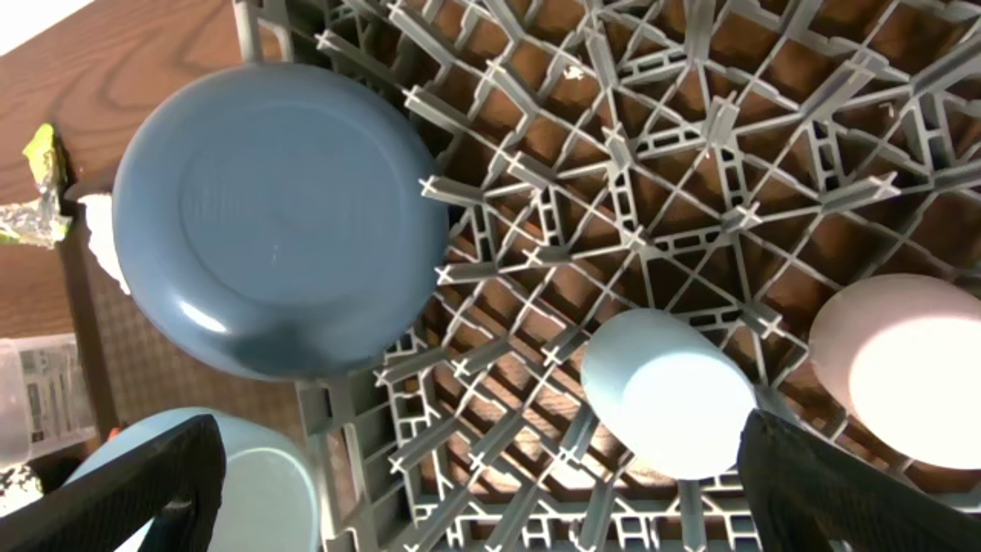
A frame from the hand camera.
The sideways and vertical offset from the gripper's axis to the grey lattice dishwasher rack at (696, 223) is 13 cm right and 3 cm down.
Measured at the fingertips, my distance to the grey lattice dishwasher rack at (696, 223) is 26 cm.
